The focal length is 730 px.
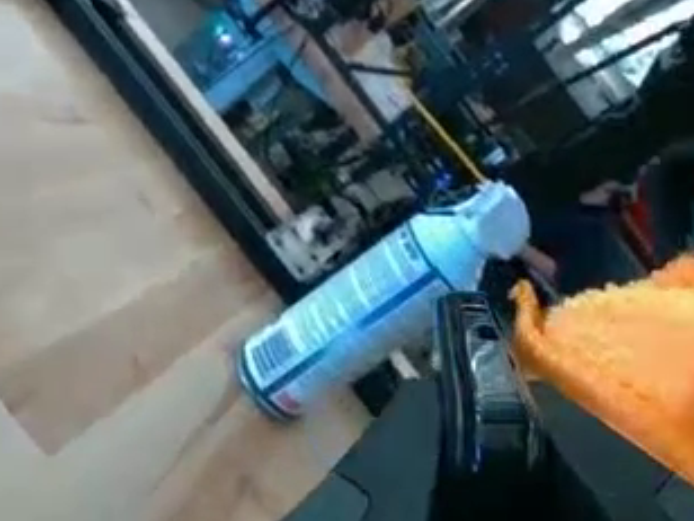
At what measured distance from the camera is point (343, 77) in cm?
224.6

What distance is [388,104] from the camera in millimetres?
2378

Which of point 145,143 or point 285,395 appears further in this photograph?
point 145,143

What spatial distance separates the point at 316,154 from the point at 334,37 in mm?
1175

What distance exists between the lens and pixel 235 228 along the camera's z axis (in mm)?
644

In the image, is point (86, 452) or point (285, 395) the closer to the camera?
point (86, 452)

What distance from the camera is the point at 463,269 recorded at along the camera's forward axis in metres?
0.461

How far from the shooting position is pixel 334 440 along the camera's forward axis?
0.558 meters

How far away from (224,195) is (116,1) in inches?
8.76

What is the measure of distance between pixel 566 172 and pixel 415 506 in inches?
18.89

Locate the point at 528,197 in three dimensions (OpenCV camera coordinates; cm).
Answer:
(13.6, -4.7, 53.9)

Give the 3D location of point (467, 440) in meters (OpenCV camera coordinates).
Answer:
(0.014, 0.021, 0.082)

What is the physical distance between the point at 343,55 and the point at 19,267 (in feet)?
6.685

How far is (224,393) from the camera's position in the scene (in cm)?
47.4

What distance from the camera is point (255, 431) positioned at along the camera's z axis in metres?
0.477

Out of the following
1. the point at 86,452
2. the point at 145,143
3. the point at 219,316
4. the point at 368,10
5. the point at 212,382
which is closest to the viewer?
the point at 86,452

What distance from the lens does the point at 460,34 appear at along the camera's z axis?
3.394m

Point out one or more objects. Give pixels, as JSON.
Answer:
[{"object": "cloth", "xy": [692, 384]}]
